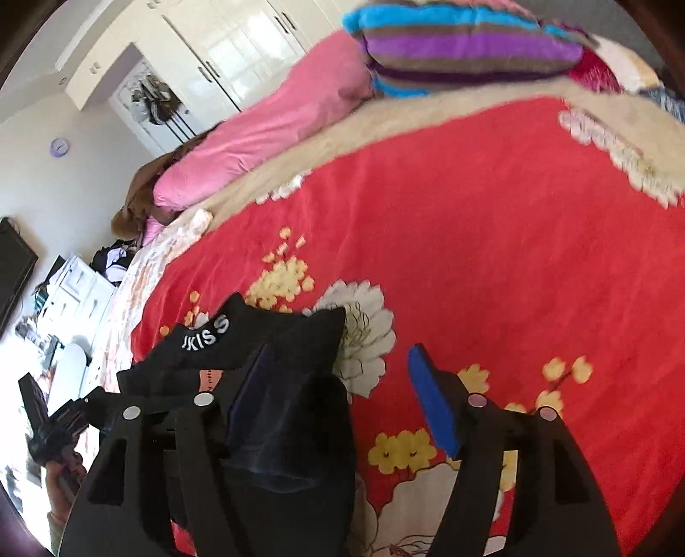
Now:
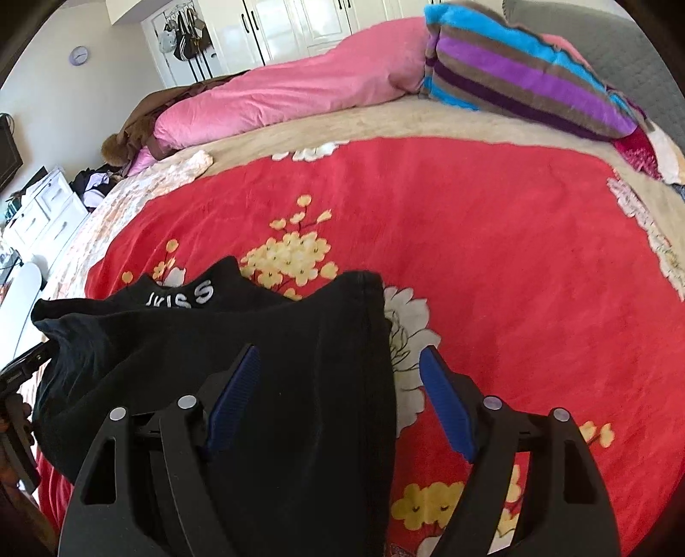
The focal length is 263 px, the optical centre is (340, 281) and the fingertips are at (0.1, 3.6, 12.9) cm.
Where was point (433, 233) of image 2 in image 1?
[384, 228]
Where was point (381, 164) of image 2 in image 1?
[339, 181]
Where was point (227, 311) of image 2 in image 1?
[240, 333]
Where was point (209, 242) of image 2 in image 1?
[221, 286]
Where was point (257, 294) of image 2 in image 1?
[259, 315]
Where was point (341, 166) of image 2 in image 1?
[308, 194]
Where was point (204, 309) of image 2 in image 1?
[225, 339]
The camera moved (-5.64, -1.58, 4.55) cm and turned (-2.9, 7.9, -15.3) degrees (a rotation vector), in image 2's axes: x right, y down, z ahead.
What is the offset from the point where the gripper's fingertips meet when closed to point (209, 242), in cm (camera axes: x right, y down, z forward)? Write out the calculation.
Match in image 1: (221, 286)
Lens distortion: too large to triangulate
Depth by eye ≈ 27.1 cm
Right of the camera ≈ -14.9 cm
Down from the camera ≈ -4.5 cm
From the fingertips = (right, down, depth) - fingertips = (-14.9, -4.5, 27.1) - (0.1, 3.6, 12.9) = (-15.0, -8.1, 14.2) cm
Between the fingers? no
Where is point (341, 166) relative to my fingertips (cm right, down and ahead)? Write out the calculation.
Match in image 1: (308, 194)
Lens distortion: small
With the camera's turn undone = (308, 194) rotated by (2.9, -7.9, 15.3) degrees = (297, 167)
Disparity in x = 297 - 341 = -44 px
Pixels from centre = 297 - 340 = -43 px
Depth = (focal length × move right - pixels from centre × move ahead) / disparity = (263 × (-5.64) - (-43) × 4.55) / (-44) = (-1483.32 - (-195.65)) / (-44) = -1287.67 / (-44) = 29.3 cm
Right of the camera ≈ 0.2 cm
Down from the camera ≈ -13.7 cm
From the fingertips = (right, down, depth) - fingertips = (0.2, -13.7, 29.3) - (0.1, 3.6, 12.9) = (0.1, -17.3, 16.4) cm
Between the fingers? no
